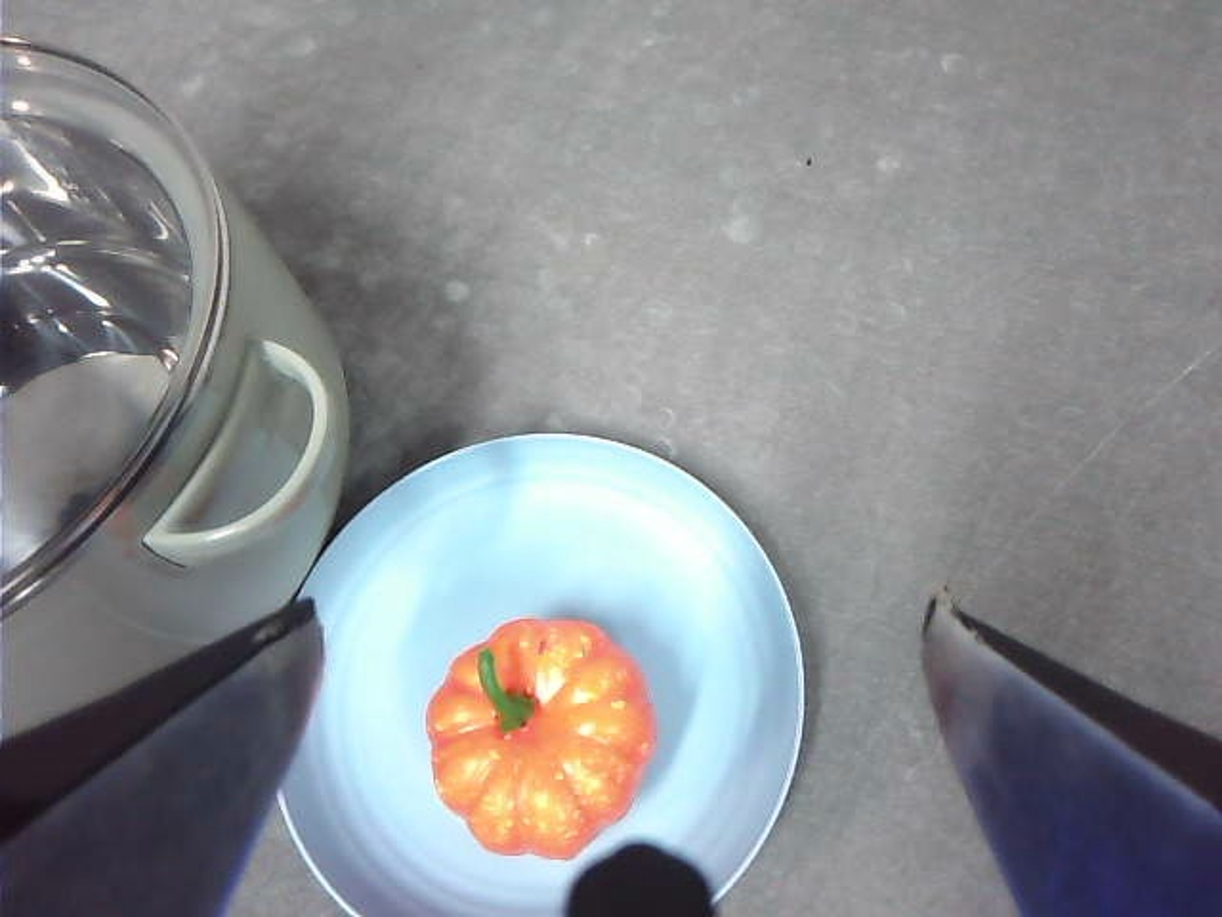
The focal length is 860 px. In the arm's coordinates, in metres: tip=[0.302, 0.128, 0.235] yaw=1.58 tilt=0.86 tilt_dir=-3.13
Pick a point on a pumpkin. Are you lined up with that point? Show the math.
Pumpkin: at (541, 736)
Where the gripper would land if lowered vertically: (619, 775)
Error right in the picture: about -0.026 m
Error up in the picture: about 0.011 m
Picture right, in the arm's axes = (cos(yaw), sin(yaw)) = (cos(1.58), sin(1.58)) = (-0.009, 1.000)
Picture up, in the arm's axes = (-sin(yaw), cos(yaw)) = (-1.000, -0.009)
Move = error right * picture right + error up * picture up = -0.026 * (-0.009, 1.000) + 0.011 * (-1.000, -0.009) = (-0.011, -0.026) m
New position = tip + move = (0.302, 0.128) + (-0.011, -0.026) = (0.291, 0.102) m
Length of the move = sqrt((-0.011)^2 + (-0.026)^2) = 0.028 m
Lined up (within 0.02 m)? 0.028 >= 0.02, so no
